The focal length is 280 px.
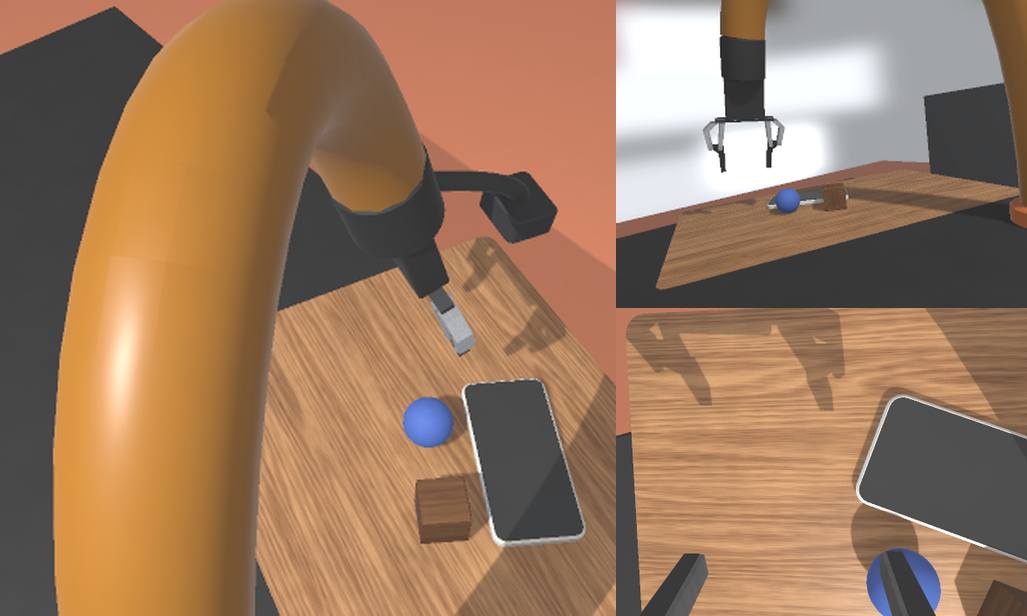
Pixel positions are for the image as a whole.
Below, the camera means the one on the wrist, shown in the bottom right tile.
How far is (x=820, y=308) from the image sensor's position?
18.6cm

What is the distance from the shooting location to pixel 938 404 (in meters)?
0.18

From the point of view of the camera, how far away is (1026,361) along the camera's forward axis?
18.0cm

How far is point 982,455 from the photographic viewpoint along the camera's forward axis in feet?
0.58

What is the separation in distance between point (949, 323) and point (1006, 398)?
60 millimetres

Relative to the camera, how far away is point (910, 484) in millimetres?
180

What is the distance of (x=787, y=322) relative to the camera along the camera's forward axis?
18.7cm

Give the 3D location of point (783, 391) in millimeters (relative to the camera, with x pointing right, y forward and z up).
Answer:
(-26, 190, 47)

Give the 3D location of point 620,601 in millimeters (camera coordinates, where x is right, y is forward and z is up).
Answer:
(-152, 204, -106)

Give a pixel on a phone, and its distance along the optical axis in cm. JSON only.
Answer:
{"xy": [981, 485], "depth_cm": 17.7}

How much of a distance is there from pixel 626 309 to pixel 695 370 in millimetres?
1180

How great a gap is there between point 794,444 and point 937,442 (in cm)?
9.3

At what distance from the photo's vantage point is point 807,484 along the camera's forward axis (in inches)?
7.54

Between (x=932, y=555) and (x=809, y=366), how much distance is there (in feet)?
0.49

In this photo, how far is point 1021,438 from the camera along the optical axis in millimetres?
175
